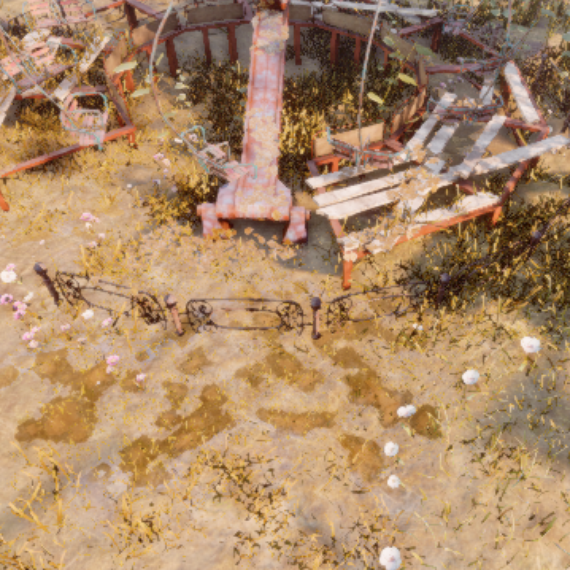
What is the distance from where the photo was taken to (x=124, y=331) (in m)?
7.71

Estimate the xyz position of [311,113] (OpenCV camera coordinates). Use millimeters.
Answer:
(713, -3900, 12389)

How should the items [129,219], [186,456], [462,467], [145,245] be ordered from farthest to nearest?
[129,219] > [145,245] > [186,456] > [462,467]

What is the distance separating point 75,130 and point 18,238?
2.17 metres

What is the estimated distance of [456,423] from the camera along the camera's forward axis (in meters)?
6.30

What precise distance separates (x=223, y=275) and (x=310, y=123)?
4.66m

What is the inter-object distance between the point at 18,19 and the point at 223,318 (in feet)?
42.9

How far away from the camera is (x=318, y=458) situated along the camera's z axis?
623 centimetres

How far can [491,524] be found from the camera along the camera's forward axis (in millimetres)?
5254

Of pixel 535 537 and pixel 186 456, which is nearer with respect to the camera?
pixel 535 537

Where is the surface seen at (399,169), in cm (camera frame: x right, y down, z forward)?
(243, -236, 1070)

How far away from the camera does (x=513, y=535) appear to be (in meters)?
5.13

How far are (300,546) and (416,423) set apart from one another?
216 centimetres

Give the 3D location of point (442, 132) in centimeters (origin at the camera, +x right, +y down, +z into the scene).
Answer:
(322, -303, 1038)

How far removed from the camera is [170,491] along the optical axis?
18.6ft

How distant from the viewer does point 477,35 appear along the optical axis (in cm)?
1658

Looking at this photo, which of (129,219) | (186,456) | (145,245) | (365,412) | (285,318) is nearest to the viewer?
(186,456)

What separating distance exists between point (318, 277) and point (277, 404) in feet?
8.66

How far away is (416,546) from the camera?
17.5 ft

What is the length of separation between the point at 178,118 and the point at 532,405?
969cm

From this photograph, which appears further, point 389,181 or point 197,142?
point 197,142

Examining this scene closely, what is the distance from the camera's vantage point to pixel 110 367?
23.1 ft

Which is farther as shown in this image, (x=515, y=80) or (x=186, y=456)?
(x=515, y=80)
